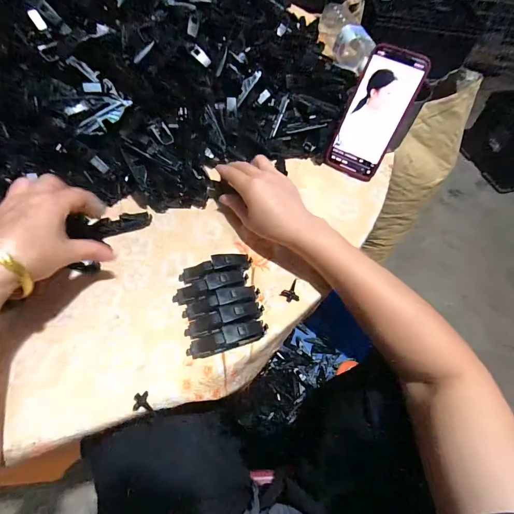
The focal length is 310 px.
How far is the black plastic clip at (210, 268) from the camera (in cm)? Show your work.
Opposite edges: (179, 276), (250, 258)
True size across the view: about 8.3 cm
Size in the image = sqrt((250 - 179)^2 + (276 - 258)^2) = 73 px
Depth = focal length * true size / size in the image = 310 * 8.3 / 73 = 35.2 cm
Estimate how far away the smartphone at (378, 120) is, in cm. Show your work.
Opposite edges: (406, 49), (345, 173)
True size across the view: about 18.9 cm
Size in the image = sqrt((406 - 345)^2 + (173 - 49)^2) = 138 px
Depth = focal length * true size / size in the image = 310 * 18.9 / 138 = 42.5 cm
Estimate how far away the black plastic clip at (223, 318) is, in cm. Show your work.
Opposite edges: (184, 331), (261, 308)
True size across the view: about 8.3 cm
Size in the image = sqrt((261 - 184)^2 + (331 - 308)^2) = 80 px
Depth = focal length * true size / size in the image = 310 * 8.3 / 80 = 32.2 cm
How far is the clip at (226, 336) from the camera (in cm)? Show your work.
Opposite edges: (186, 352), (265, 325)
True size across the view: about 8.4 cm
Size in the image = sqrt((265 - 186)^2 + (352 - 325)^2) = 83 px
Depth = focal length * true size / size in the image = 310 * 8.4 / 83 = 31.4 cm
